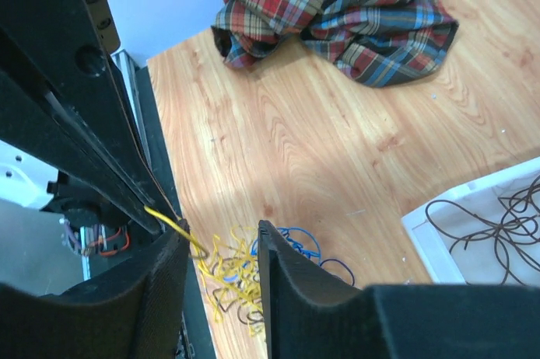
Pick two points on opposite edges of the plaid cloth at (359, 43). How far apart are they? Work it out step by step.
Actual size ≈ 30.9 cm
Edges: (215, 43), (450, 43)
Size in the image = 450 − 215 = 235 px
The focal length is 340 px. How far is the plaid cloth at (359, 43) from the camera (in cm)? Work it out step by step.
Distance = focal length × actual size / size in the image = 340 × 30.9 / 235 = 44.7 cm
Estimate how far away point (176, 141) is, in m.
0.51
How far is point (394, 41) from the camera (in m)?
0.43
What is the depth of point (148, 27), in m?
0.59
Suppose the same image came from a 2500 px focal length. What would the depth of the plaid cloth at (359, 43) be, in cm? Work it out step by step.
Distance = focal length × actual size / size in the image = 2500 × 30.9 / 235 = 328.7 cm
